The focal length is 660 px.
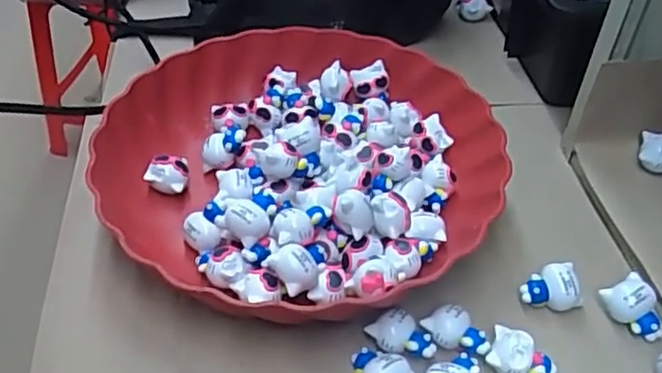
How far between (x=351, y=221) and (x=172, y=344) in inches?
4.57

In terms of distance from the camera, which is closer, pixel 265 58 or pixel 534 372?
pixel 534 372

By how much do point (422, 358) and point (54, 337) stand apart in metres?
0.196

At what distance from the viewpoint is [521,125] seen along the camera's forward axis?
20.59 inches

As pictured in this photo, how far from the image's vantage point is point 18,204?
5.767ft

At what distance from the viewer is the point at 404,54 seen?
0.473 metres

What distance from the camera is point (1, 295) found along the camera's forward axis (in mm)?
1769

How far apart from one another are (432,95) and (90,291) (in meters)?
0.260

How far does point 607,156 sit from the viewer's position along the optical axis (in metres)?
0.440

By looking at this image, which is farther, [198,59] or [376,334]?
[198,59]

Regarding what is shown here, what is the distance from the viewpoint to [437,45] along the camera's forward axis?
57.7 cm

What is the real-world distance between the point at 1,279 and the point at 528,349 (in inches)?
68.26

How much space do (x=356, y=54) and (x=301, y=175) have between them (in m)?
0.125

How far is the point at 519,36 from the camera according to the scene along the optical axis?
1.744 feet

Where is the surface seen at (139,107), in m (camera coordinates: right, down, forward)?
(-0.129, -0.053, 0.442)

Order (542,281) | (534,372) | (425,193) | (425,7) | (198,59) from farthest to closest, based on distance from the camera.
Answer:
(425,7), (198,59), (425,193), (542,281), (534,372)

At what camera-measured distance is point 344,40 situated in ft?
1.596

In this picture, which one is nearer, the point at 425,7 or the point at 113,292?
the point at 113,292

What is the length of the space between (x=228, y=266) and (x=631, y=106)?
10.78 inches

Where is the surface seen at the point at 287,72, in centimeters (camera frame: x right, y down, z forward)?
(-3.2, -8.4, 48.2)

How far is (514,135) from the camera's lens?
1.746 ft

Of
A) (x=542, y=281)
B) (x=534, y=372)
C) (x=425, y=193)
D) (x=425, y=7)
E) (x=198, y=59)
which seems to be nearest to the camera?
(x=534, y=372)

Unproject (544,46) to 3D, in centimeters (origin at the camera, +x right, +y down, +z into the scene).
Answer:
(17.0, -11.1, 52.3)
